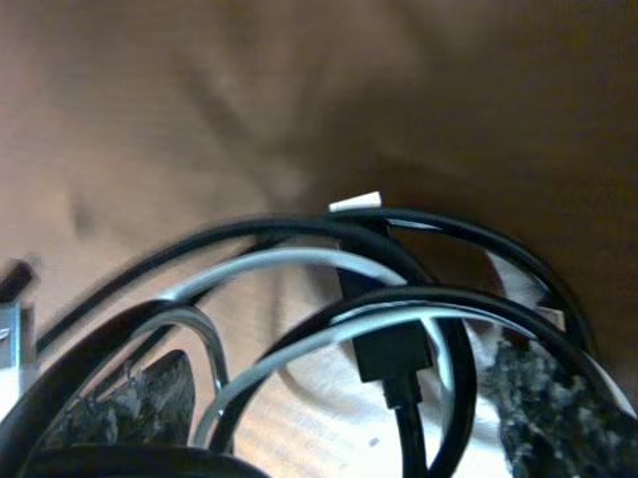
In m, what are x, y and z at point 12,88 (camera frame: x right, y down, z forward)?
(-0.118, -0.058, 0.169)

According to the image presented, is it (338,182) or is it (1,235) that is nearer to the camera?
(338,182)

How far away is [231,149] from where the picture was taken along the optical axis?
119 mm

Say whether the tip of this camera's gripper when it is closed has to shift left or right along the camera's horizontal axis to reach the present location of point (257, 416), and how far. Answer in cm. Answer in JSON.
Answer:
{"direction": "left", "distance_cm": 2.4}

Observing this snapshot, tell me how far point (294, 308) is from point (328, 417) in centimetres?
3.5

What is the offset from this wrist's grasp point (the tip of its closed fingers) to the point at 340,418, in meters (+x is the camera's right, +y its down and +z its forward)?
(0.003, 0.018, 0.030)

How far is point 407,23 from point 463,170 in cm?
3.2

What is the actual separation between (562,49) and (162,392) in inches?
3.74

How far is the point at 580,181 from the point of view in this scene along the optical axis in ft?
0.252

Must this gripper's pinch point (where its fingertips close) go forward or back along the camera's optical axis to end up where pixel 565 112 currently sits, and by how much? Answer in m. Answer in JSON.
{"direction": "back", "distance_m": 0.020}

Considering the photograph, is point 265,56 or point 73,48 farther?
point 73,48

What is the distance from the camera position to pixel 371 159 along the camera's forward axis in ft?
0.321

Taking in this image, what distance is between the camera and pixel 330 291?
4.48 inches

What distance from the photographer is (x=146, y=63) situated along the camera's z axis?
5.02 inches

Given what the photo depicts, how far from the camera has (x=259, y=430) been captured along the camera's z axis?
0.477 ft

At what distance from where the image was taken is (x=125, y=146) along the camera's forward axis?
5.62 inches

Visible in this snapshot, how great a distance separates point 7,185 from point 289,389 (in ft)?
0.516

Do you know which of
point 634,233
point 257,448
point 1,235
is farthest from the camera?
point 1,235

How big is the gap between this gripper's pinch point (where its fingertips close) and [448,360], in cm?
2.6

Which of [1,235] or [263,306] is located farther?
[1,235]

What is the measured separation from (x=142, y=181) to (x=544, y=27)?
0.120 metres

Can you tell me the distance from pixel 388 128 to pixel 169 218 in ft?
0.265

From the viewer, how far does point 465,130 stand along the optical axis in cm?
8.5

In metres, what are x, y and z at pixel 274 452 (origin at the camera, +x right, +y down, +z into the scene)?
(-0.015, 0.071, 0.145)

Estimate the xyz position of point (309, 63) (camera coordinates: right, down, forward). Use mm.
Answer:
(-2, -41, 100)

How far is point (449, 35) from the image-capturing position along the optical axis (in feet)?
0.270

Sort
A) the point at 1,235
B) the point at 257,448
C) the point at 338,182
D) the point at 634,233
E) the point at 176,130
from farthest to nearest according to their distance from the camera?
the point at 1,235, the point at 257,448, the point at 176,130, the point at 338,182, the point at 634,233
